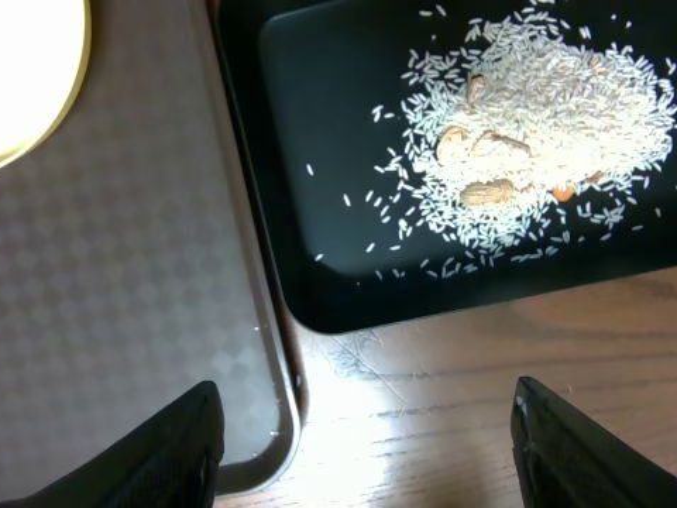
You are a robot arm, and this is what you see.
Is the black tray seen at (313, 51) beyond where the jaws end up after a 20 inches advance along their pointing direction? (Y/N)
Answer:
N
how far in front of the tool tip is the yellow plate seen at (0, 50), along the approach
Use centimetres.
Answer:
Approximately 21.4 centimetres.
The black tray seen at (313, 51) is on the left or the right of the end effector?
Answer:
Left.
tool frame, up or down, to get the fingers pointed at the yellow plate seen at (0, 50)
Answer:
In the gripper's own frame, pointing straight at the yellow plate seen at (0, 50) requires the gripper to move up.
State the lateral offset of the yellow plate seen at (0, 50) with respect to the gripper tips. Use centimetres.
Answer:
For the yellow plate seen at (0, 50): 20.9 centimetres to the left.
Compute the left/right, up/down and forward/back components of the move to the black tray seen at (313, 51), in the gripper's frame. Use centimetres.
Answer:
The TCP reaches the black tray seen at (313, 51) after a tool-frame translation of 2.6 centimetres to the left, 6.7 centimetres up and 20.8 centimetres forward.
